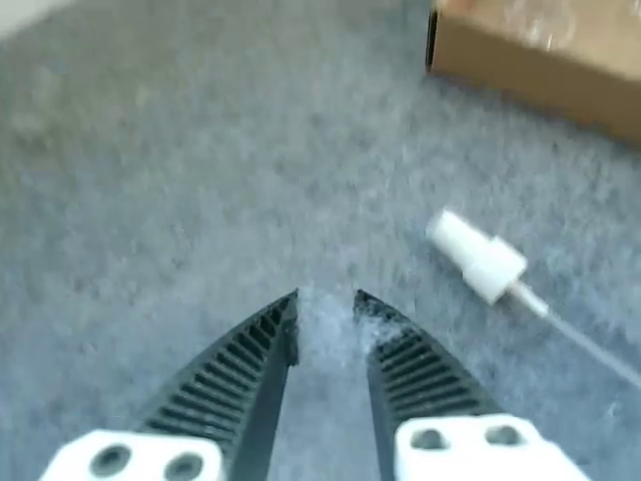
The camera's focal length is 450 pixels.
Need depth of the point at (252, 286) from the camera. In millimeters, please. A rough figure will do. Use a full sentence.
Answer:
The image puts the point at (252, 286) at a depth of 217 millimeters.
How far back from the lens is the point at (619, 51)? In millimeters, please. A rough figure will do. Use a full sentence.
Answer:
In this image, the depth of the point at (619, 51) is roughly 238 millimeters.
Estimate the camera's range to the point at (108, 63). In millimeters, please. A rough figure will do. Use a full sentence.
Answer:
Along the camera's viewing axis, the point at (108, 63) is 284 millimeters out.
